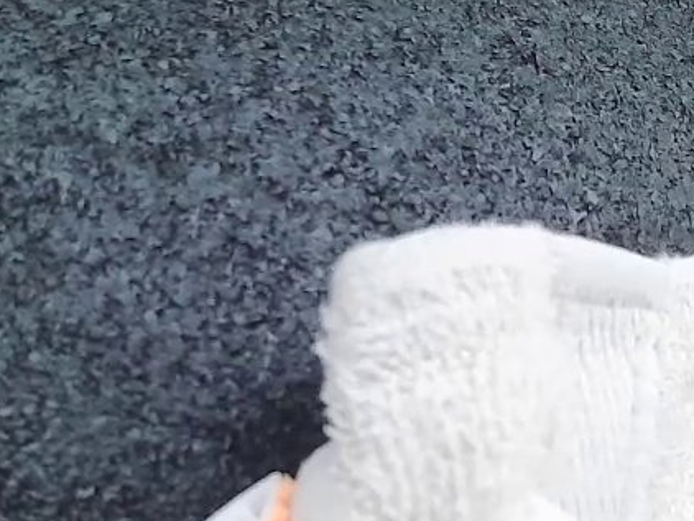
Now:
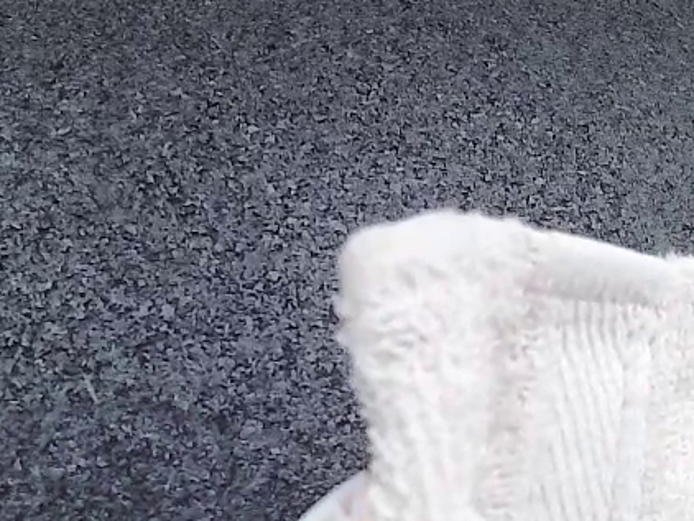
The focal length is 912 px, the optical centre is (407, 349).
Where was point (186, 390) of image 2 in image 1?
[118, 116]
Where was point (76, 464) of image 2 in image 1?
out of view
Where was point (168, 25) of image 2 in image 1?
out of view
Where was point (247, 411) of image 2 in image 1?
[201, 148]
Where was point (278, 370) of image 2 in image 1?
[249, 97]
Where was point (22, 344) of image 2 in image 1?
out of view
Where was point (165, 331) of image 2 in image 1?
[98, 42]
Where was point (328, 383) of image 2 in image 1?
[316, 119]
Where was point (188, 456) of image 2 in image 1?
[111, 204]
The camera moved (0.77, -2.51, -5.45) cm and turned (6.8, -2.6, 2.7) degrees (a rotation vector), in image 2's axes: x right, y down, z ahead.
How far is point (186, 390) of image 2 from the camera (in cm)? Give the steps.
In image 1: (118, 116)
Lens distortion: too large to triangulate
Depth by eye ~ 17.9 cm
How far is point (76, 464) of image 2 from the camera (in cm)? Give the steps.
In image 1: out of view, so can't triangulate
Depth by eye ~ 16.6 cm
